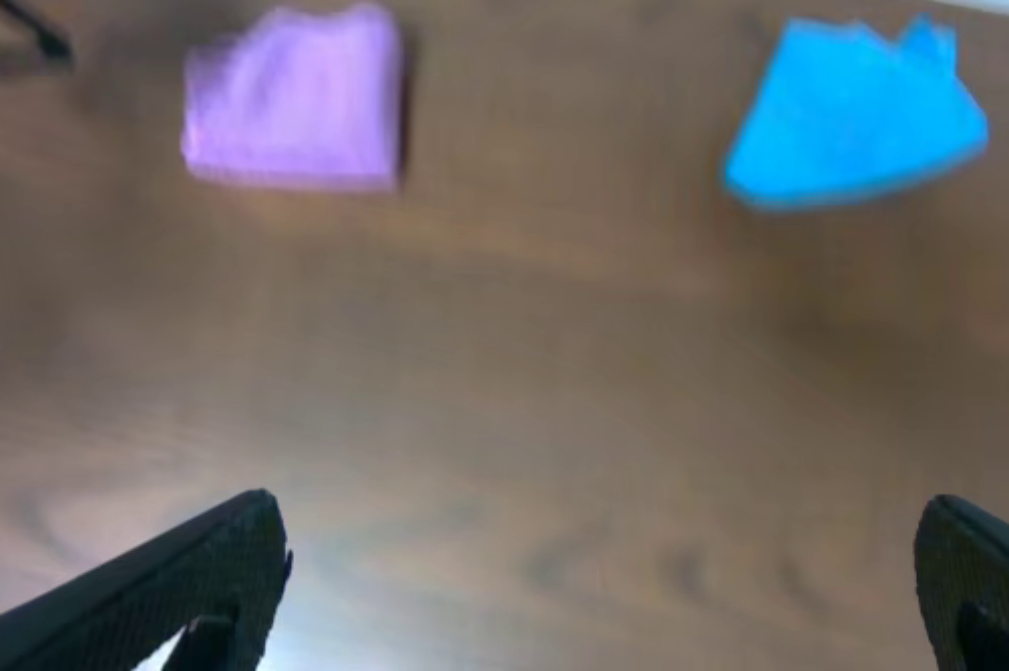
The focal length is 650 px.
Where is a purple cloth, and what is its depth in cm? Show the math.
Position in the image: (296, 87)
Edges: (187, 97), (400, 97)
Apparent span = 400 - 187 = 213 px
Physical span ≈ 15.9 cm
Distance from the camera = focal length · physical span / apparent span = 650 · 15.9 / 213 = 48.5 cm
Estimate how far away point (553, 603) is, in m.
0.422
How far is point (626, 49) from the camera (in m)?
0.562
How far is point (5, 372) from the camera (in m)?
0.430
